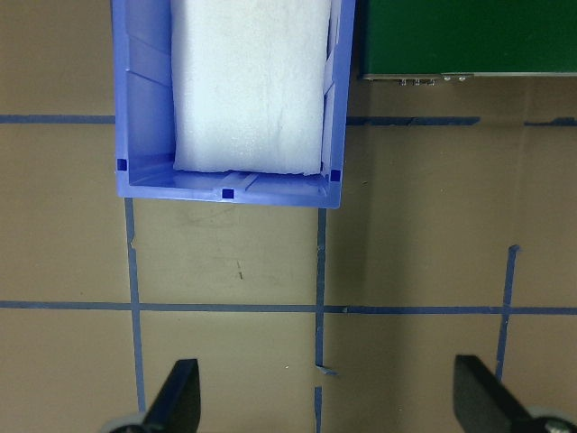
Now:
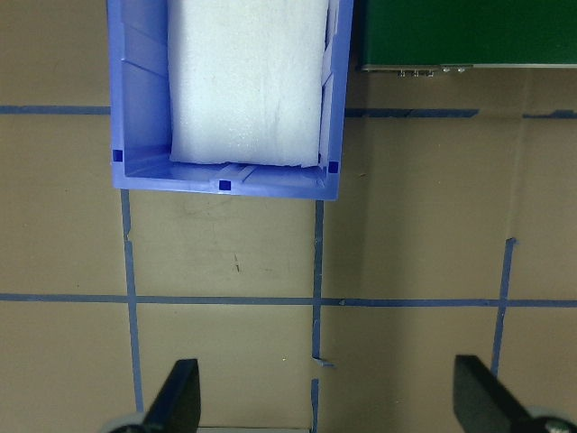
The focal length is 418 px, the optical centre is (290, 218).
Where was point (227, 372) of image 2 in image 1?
[230, 379]
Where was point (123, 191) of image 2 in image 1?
[127, 200]
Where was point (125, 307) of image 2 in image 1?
[129, 314]
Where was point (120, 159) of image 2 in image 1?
[124, 168]
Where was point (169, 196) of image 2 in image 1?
[173, 204]
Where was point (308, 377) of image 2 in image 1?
[311, 385]
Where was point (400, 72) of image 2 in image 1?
[401, 81]
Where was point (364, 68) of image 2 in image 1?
[366, 77]
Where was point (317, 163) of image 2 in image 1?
[320, 171]
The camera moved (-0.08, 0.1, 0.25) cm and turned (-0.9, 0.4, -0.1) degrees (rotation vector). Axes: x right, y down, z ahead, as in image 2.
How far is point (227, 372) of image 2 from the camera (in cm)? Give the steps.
Same point in image 1: (230, 379)
Lens distortion: small
Without the rotation = (230, 379) rotated by (0.9, -0.4, 0.1) degrees = (227, 372)
Parallax in x = 227 - 227 = 0 px, too small to triangulate
Estimated depth ~ 56.8 cm
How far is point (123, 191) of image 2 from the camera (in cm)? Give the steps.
Same point in image 1: (127, 200)
Lens distortion: small
Without the rotation = (127, 200) rotated by (0.9, -0.4, 0.1) degrees = (124, 193)
Parallax in y = 193 - 191 = 2 px, too small to triangulate
Estimated depth ~ 51.6 cm
